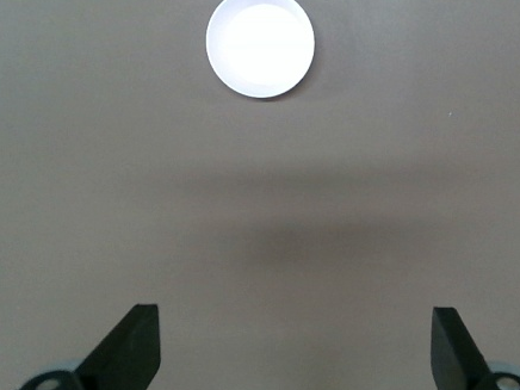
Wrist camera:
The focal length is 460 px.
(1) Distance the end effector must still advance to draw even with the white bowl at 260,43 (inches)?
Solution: 15.5 inches more.
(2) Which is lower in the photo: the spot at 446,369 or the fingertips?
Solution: The spot at 446,369 is lower in the photo.
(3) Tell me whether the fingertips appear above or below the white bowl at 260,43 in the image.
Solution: The fingertips appear below the white bowl at 260,43 in the image.
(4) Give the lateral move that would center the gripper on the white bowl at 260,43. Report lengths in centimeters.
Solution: 6.8 centimeters left to line up with the white bowl at 260,43.
